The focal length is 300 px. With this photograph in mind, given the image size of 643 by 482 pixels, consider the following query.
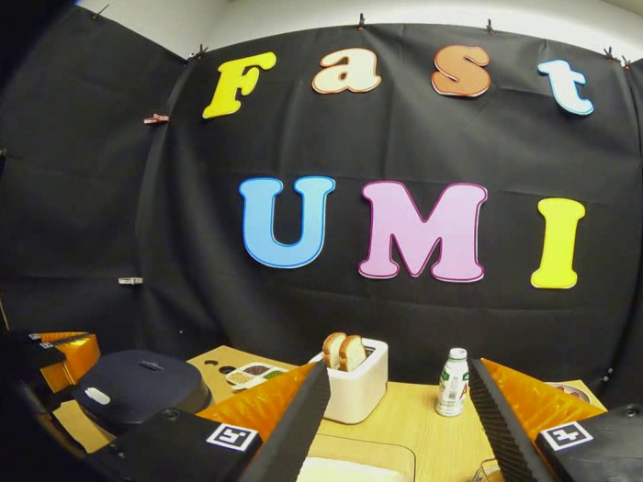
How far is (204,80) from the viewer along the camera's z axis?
102.1 centimetres

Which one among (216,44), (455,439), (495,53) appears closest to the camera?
(455,439)

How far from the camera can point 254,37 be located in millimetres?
1052

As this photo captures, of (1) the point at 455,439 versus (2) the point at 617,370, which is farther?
(2) the point at 617,370

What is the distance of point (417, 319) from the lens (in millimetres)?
818

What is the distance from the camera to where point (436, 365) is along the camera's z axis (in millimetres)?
796

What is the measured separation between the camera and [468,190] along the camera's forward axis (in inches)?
30.54

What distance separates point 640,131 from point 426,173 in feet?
3.01

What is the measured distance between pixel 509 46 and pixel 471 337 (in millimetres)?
1240

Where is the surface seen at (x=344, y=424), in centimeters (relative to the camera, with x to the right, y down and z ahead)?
(1.9, 46.3, 54.1)

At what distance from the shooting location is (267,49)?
3.236 ft

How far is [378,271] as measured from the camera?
85.9cm

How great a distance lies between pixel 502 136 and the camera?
740 millimetres

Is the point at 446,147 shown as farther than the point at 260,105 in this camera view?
No

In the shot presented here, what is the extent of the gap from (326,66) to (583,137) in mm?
988

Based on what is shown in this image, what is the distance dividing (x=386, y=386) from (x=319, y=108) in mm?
1004

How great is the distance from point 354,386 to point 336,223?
54.3 centimetres

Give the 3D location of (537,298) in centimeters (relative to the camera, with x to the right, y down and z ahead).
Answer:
(63.5, 20.9, 69.5)

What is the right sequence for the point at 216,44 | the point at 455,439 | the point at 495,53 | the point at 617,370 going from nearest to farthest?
the point at 455,439 → the point at 617,370 → the point at 495,53 → the point at 216,44

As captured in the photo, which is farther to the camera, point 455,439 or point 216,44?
point 216,44

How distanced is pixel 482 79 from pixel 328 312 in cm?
105.0

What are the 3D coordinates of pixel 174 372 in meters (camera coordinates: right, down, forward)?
(-0.237, 0.215, 0.361)

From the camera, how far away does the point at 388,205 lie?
0.85 metres
